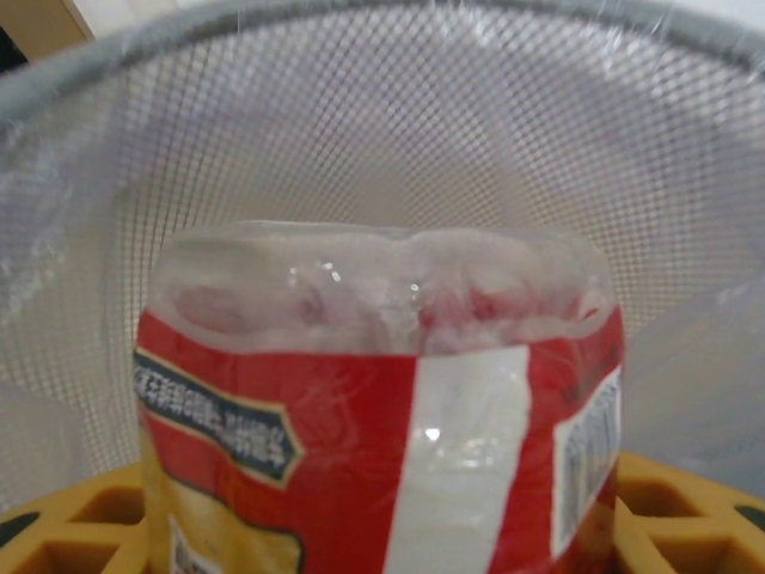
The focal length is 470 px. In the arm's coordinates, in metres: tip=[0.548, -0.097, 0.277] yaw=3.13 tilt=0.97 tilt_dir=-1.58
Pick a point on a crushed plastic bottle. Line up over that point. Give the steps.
Crushed plastic bottle: at (383, 395)
Spot straight below the gripper: (381, 454)
Error right in the image: about 0.001 m
Error up in the image: about -0.001 m
Image right, in the arm's axes = (cos(yaw), sin(yaw)) = (cos(3.13), sin(3.13)) = (-1.000, 0.012)
Image up, in the arm's axes = (-sin(yaw), cos(yaw)) = (-0.012, -1.000)
Move = error right * image right + error up * image up = 0.001 * (-1.000, 0.012) + (-0.001) * (-0.012, -1.000) = (-0.001, 0.001) m
Target = tip + move = (0.548, -0.097) + (-0.001, 0.001) = (0.547, -0.096) m
Length of the move = sqrt((-0.001)^2 + 0.001^2) = 0.001 m
Lined up before moving (within 0.02 m)? 0.001 < 0.02, so yes
